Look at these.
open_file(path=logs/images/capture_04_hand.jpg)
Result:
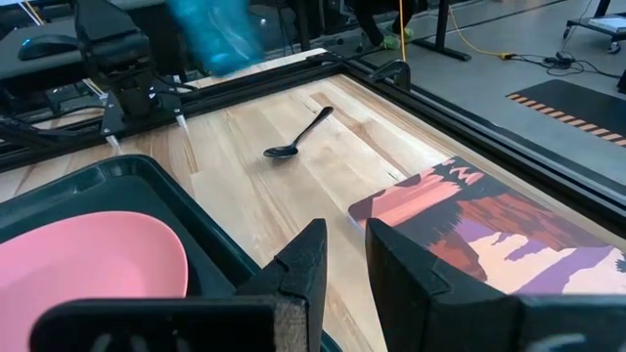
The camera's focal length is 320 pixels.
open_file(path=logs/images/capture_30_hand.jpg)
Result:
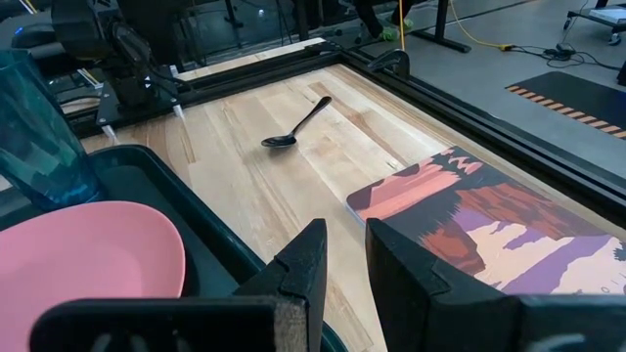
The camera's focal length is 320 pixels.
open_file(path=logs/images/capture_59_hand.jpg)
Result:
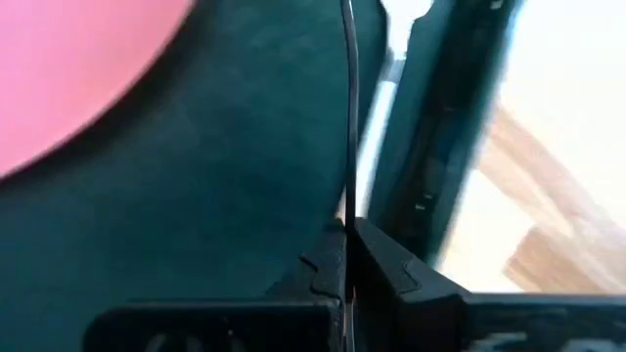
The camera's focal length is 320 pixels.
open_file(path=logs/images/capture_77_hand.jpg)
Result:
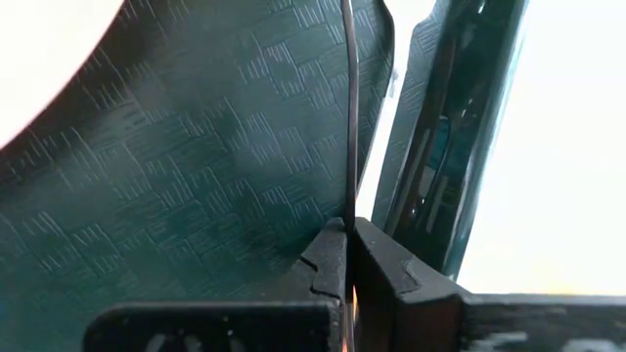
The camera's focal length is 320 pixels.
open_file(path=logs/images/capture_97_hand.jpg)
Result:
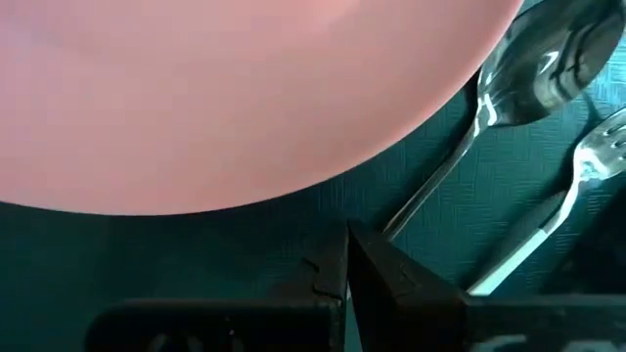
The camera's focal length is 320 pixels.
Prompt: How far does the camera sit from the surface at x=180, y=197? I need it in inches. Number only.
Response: 3.3

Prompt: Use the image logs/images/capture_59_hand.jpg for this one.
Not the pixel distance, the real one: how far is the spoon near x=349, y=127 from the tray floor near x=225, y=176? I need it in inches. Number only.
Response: 2.1

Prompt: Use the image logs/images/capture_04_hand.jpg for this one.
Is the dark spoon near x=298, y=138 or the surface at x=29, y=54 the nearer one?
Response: dark spoon near x=298, y=138

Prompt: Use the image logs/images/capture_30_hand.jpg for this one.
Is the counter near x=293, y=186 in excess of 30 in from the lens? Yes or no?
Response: No

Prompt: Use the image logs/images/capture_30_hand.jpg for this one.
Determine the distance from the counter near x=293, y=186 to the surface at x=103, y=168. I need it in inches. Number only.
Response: 10.1

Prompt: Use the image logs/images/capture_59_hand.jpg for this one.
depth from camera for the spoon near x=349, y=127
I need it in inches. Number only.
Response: 5.2

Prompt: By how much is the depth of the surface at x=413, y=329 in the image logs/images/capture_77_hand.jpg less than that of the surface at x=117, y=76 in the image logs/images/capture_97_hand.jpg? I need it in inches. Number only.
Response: 1.6

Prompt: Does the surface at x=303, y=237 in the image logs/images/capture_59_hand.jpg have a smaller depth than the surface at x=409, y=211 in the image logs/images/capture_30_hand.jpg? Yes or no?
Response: Yes

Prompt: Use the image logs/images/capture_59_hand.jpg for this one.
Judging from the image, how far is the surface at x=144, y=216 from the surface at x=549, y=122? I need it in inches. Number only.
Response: 7.6

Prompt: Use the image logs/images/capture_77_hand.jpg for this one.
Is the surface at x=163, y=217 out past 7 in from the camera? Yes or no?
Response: No

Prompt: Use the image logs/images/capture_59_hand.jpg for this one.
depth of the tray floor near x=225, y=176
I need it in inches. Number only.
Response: 4.8

